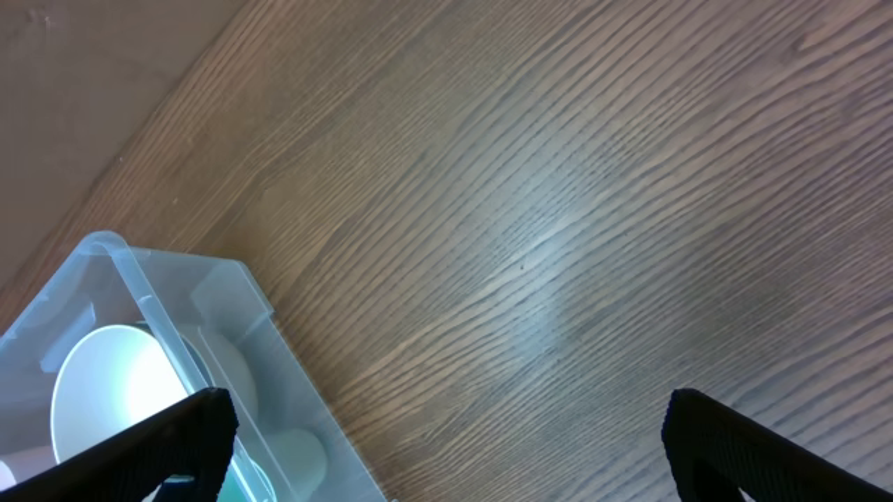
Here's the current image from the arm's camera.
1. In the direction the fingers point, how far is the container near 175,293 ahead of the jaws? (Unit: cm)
23 cm.
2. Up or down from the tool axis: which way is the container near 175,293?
Down.
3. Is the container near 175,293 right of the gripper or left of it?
Left.
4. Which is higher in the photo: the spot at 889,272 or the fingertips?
The spot at 889,272.
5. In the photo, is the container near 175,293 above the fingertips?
Yes.
